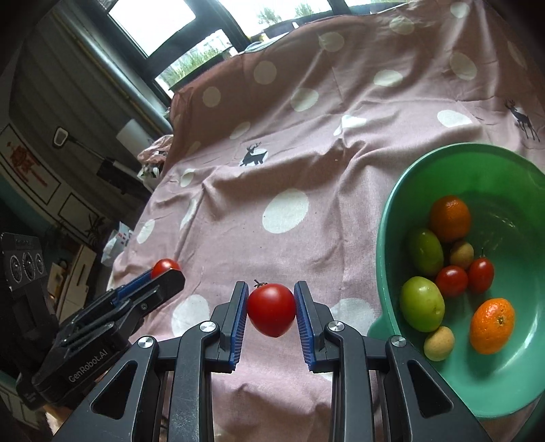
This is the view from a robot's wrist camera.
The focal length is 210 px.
- Pixel (175,260) — depth? Round it.
- 0.30 metres
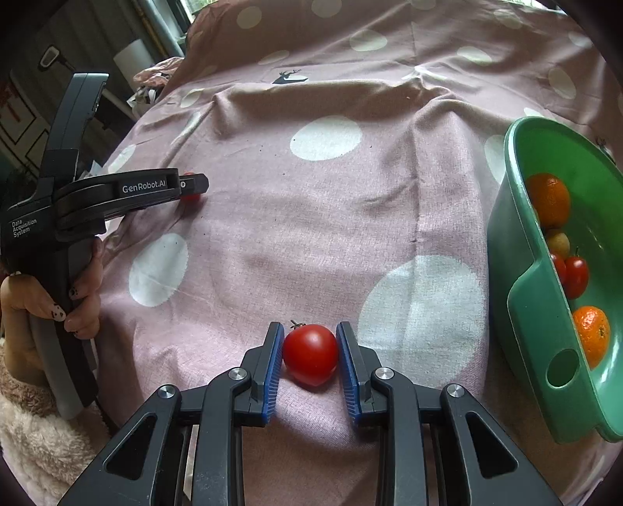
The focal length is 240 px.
- Pixel (371,421) — depth? Round it.
- 0.07 metres
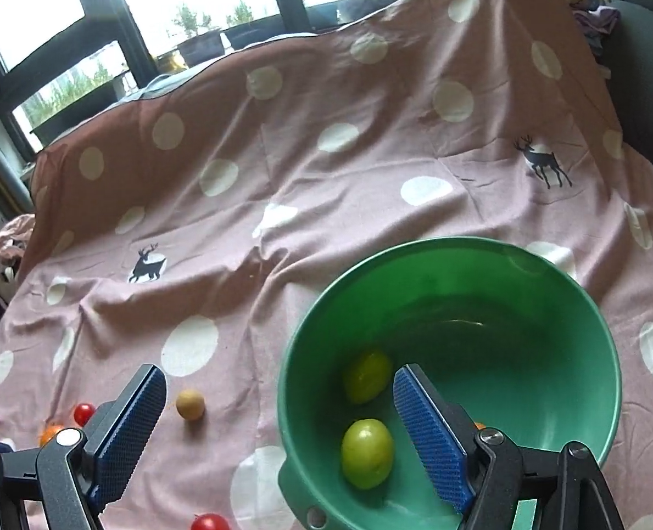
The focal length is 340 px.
- Pixel (275,7) — depth? Round it.
- 0.99 metres
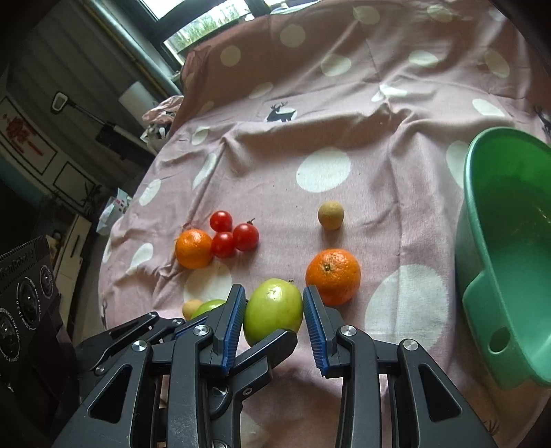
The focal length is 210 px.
- Pixel (453,204) — depth? Round it.
- 0.14 metres
